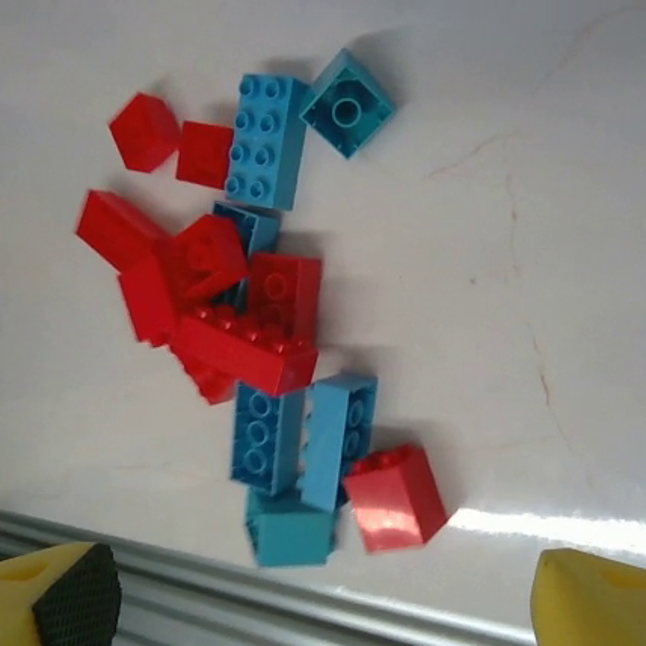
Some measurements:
How long is it, the light blue brick at pixel (338,421)?
0.067 m, roughly.
I'm about to grab the red lego at pixel (393,491). How wide is it?
The red lego at pixel (393,491): about 0.041 m.
How far is the red lego at pixel (393,491) from where the picture was taken?
0.272 m.
How far is the blue lego at pixel (349,106) from me, looking through this camera?
Around 0.278 m.
Give me the range from the camera to the light blue brick at pixel (338,421).
Looks like 0.283 m.
